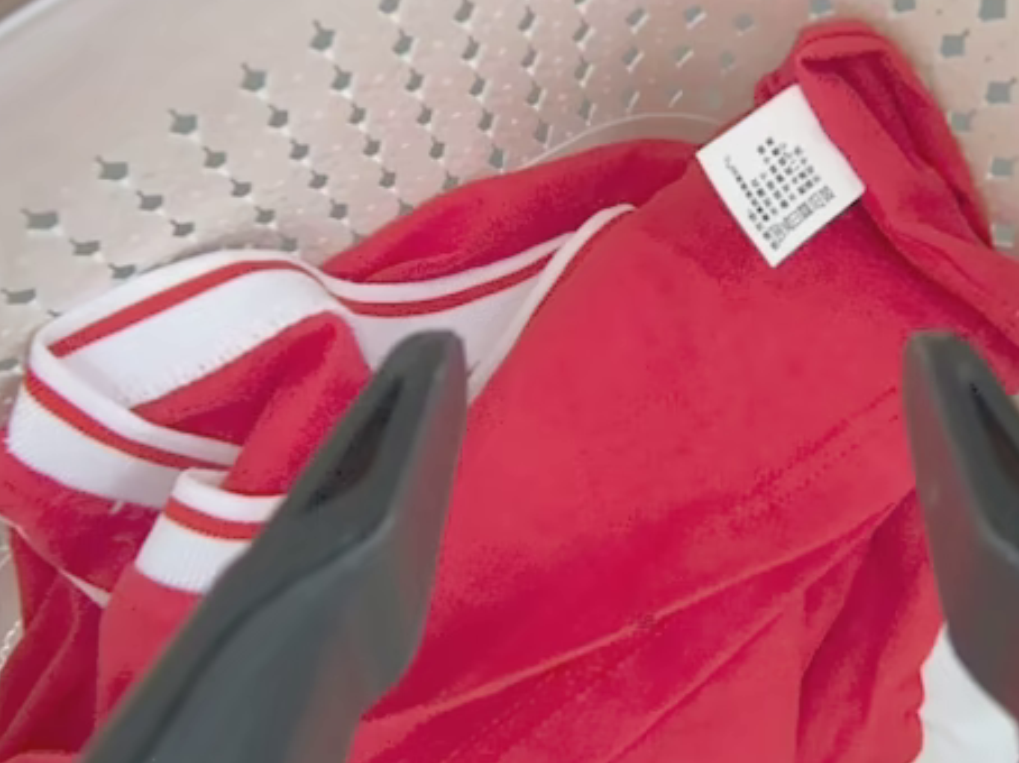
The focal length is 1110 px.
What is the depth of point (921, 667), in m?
0.199
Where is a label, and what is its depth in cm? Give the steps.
Location: (782, 178)
Edges: (743, 121), (818, 230)
Span in pixels = √((818 − 743)² + (230 − 121)²) = 132 px
Real span ≈ 2.2 cm
Depth = focal length × real span ÷ span in pixels = 1110 × 2.2 ÷ 132 = 18.5 cm
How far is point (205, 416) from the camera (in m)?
0.182
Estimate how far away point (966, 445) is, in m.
0.092
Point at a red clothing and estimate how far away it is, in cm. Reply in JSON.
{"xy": [649, 609], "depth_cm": 17.5}
